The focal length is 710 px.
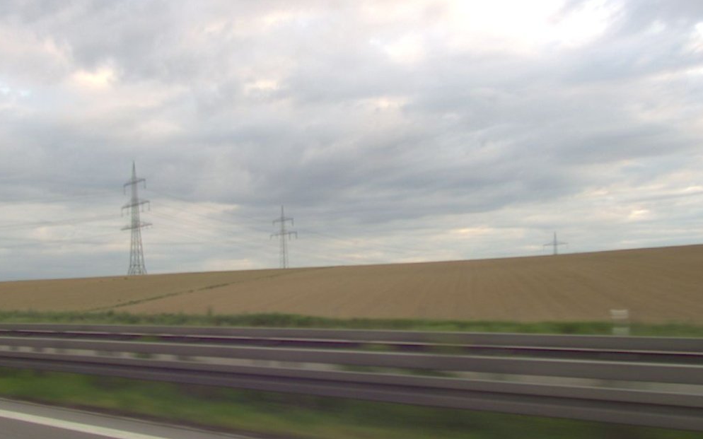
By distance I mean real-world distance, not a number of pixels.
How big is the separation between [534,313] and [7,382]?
40.5 m

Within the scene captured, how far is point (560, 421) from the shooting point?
7.20 meters

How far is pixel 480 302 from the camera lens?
59.1 m

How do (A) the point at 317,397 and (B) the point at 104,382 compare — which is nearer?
(A) the point at 317,397

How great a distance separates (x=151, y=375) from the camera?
32.6 ft

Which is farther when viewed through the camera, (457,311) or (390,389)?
(457,311)

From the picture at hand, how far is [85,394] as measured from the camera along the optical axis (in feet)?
33.6

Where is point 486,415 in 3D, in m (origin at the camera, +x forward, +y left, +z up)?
(7.79, -1.45, -2.08)

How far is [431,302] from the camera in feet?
203

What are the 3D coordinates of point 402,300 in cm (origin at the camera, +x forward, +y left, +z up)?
(6673, -460, -741)

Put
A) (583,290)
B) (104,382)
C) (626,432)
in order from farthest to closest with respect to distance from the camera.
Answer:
1. (583,290)
2. (104,382)
3. (626,432)

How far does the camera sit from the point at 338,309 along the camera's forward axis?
2435 inches

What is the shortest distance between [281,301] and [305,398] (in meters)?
67.7

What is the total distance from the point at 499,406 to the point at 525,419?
0.59 metres

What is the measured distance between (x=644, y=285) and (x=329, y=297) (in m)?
31.2

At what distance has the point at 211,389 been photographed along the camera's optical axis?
32.7 ft

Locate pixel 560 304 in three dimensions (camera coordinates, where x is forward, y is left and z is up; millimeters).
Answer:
(53211, -14895, -6085)

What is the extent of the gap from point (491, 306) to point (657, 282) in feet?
58.4

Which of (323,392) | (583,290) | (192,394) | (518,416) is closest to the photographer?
(518,416)

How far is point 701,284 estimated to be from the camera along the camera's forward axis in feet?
194

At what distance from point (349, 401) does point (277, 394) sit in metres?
1.28

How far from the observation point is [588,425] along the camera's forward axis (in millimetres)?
7201

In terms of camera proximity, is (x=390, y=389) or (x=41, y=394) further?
(x=41, y=394)
